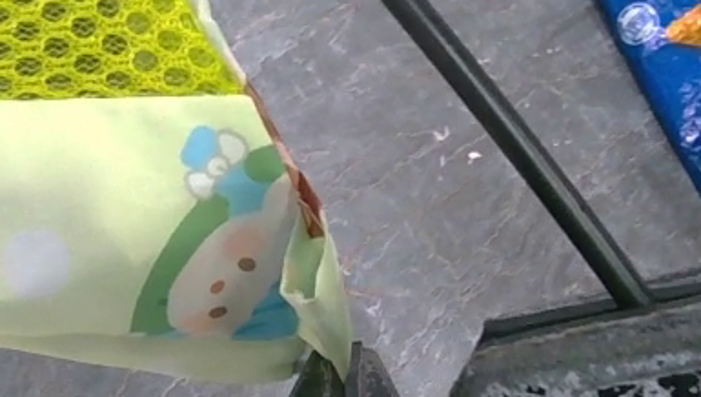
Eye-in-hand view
Less than 4 cm from the camera: is that where the spot at (x=543, y=363) is?
=> no
The spot at (x=647, y=4) is how far from the camera?
=> 56.2 cm
Does the camera see the spot at (x=408, y=348) at a greater distance than the spot at (x=51, y=252)?
=> yes
Tell me how far it is between the spot at (x=84, y=73) and the spot at (x=408, y=348).
=> 33.1 cm
Tell me the distance from the viewpoint to the spot at (x=84, y=73).
=> 11.7 cm
Tell me how far into the scene the spot at (x=19, y=164) sits, measured from the camera.
=> 11.1 cm
